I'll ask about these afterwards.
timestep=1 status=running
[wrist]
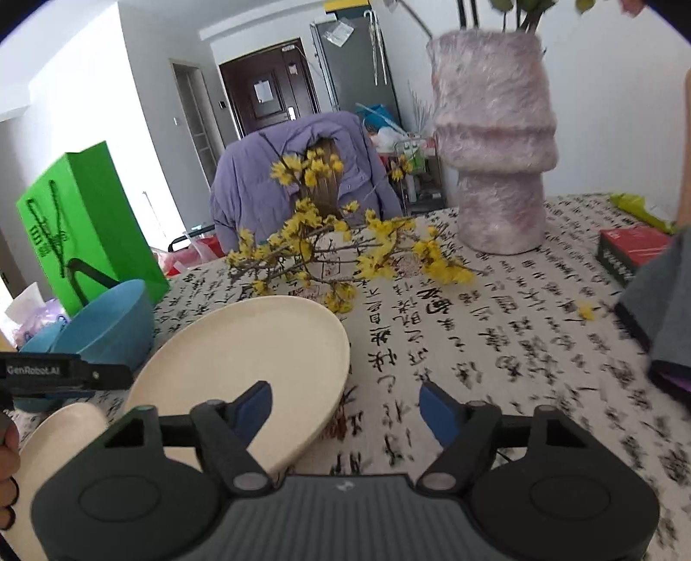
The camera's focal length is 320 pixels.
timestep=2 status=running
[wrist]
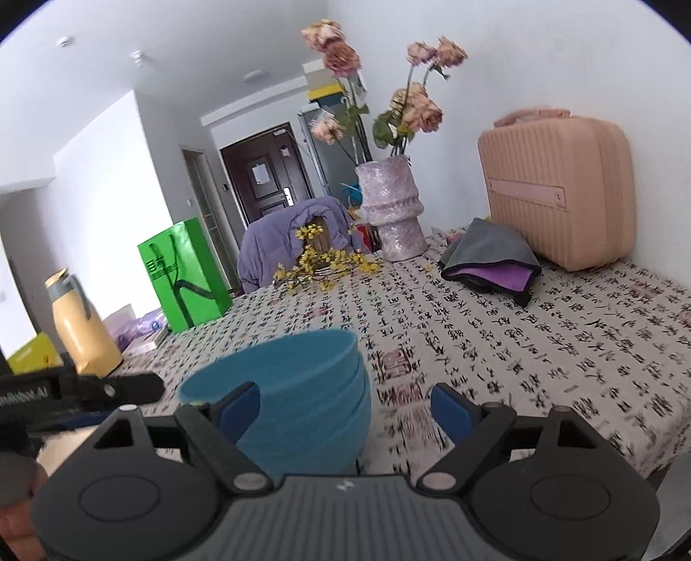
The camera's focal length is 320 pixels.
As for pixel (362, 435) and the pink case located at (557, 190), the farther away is the pink case located at (557, 190).
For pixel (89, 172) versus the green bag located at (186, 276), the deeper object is pixel (89, 172).
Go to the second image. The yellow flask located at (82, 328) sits 24.8 inches from the camera.
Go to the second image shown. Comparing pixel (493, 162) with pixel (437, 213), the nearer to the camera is pixel (493, 162).
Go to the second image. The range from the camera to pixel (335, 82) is 125.2 inches.
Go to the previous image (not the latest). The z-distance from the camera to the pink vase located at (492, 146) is 9.9 inches.
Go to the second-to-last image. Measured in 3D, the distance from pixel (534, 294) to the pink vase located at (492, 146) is 5.6 inches.
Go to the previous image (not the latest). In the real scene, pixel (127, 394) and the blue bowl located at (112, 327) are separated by 3.1 inches, point to point.
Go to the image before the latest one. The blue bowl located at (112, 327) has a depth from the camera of 9.8 inches.
